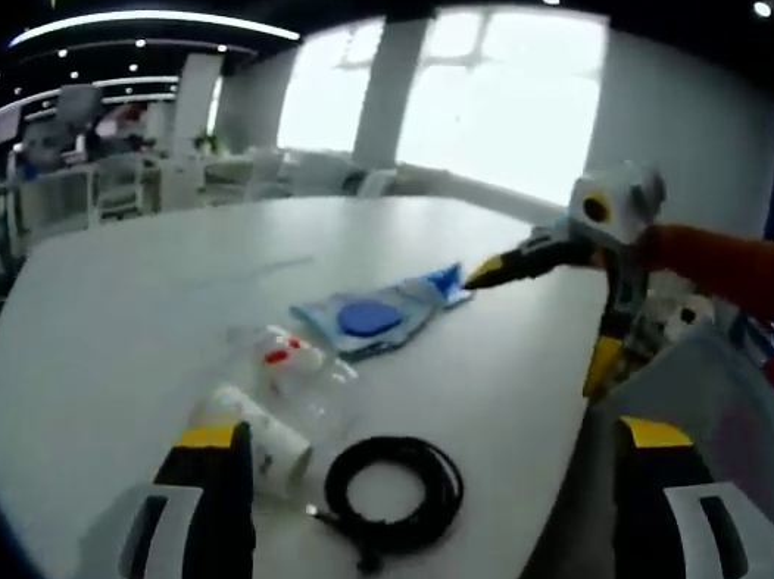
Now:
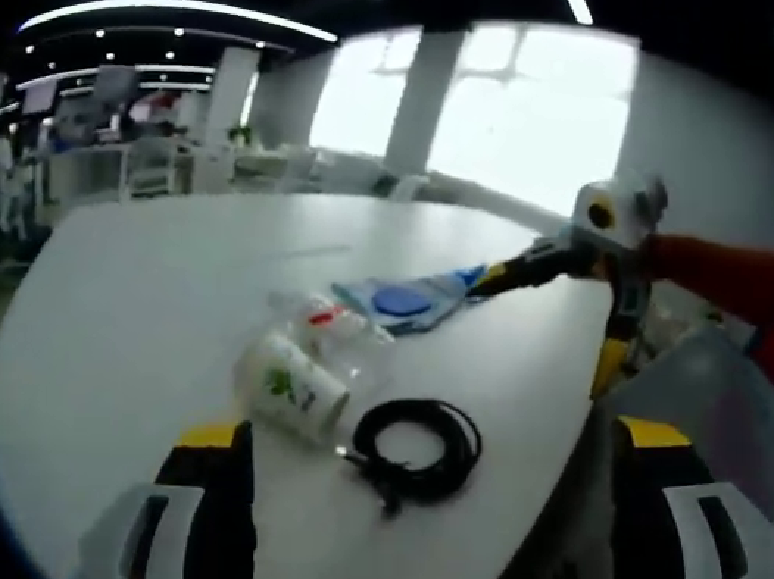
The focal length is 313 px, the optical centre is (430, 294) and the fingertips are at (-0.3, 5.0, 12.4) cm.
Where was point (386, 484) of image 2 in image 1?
[362, 540]
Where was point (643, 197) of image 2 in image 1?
[639, 191]
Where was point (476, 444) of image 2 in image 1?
[457, 484]
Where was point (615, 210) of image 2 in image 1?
[611, 204]
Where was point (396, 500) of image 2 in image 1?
[374, 555]
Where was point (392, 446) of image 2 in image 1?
[367, 494]
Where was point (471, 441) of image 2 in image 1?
[453, 481]
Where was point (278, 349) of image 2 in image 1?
[227, 404]
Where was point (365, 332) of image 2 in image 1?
[326, 367]
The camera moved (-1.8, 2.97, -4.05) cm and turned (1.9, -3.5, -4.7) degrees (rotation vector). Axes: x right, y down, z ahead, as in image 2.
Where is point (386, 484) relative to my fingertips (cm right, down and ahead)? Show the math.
Match in image 1: (362, 540)
Lens distortion: too large to triangulate
Depth by eye ≈ 19.7 cm
Right of the camera ≈ -3.2 cm
Down from the camera ≈ 13.9 cm
From the fingertips = (right, down, depth) - fingertips = (-3.2, 13.9, 19.7) - (-0.3, 5.0, 12.4) = (-2.9, 8.9, 7.3) cm
Would closing now pinch that exact spot? no
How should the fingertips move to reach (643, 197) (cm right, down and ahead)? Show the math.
Match in image 1: (639, 191)
Lens distortion: too large to triangulate
Depth by eye ≈ 21.0 cm
Right of the camera ≈ 18.0 cm
Down from the camera ≈ -8.2 cm
From the fingertips = (right, down, depth) - fingertips = (18.0, -8.2, 21.0) - (-0.3, 5.0, 12.4) = (18.3, -13.2, 8.6) cm
Would closing now pinch that exact spot? no
